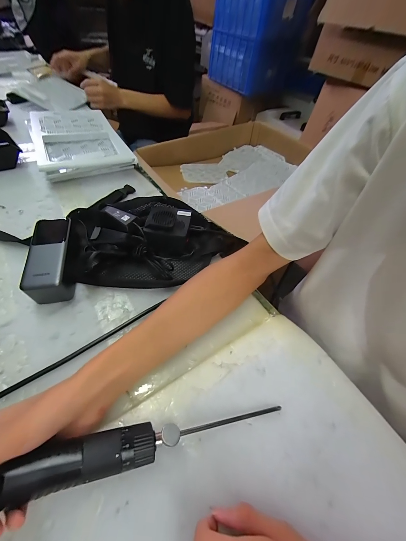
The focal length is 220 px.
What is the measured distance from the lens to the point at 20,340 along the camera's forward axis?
0.280 metres

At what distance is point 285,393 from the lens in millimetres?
292

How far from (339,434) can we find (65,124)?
87.9 centimetres

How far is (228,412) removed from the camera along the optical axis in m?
0.266

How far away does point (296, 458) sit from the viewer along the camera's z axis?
0.826ft

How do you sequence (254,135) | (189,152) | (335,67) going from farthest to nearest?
(335,67) → (254,135) → (189,152)

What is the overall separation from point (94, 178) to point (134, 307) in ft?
1.249

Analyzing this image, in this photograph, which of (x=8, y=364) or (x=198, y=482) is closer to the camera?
(x=198, y=482)

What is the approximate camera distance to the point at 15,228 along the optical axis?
0.397 m

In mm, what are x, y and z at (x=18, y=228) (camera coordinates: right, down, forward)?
(-355, -82, 400)

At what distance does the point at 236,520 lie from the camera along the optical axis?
0.204m

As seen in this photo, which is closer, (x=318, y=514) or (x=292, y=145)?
(x=318, y=514)

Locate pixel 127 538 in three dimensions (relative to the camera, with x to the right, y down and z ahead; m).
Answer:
(-0.070, 0.240, 0.198)

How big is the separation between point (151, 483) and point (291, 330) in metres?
0.251

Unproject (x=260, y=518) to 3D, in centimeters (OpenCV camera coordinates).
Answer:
(4.9, 21.9, 20.6)

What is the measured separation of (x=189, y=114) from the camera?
97.3cm

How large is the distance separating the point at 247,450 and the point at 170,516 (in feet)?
0.307

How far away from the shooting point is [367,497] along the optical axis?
23.8 cm

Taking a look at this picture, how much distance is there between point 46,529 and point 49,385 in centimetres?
12.4

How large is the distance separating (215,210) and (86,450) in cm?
49.0

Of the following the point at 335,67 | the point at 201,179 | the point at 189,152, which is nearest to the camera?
the point at 201,179

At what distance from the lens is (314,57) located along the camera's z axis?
1.397 meters

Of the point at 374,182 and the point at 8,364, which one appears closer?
the point at 374,182
